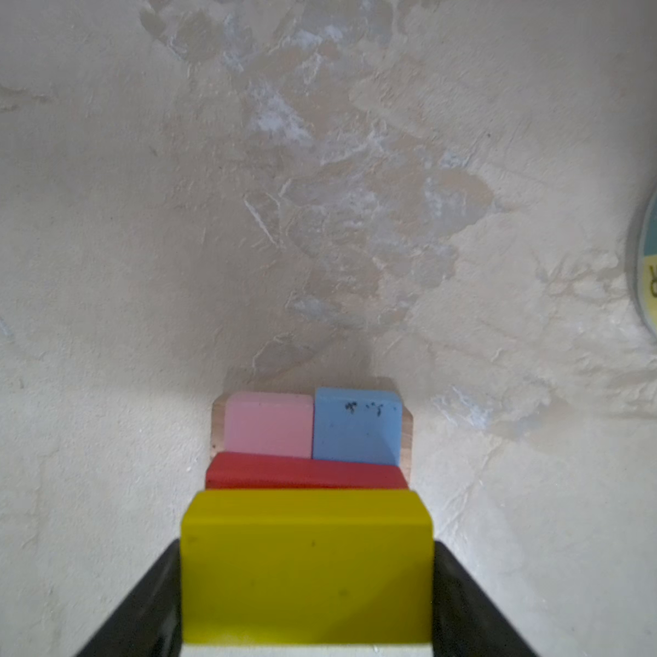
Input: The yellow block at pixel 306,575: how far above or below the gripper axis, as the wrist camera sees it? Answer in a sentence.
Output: The TCP, moving up or down in the tool frame to center on the yellow block at pixel 306,575, needs to go 0.4 cm down.
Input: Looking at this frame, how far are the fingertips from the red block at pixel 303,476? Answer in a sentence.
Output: The Euclidean distance from the gripper fingertips to the red block at pixel 303,476 is 1.7 cm.
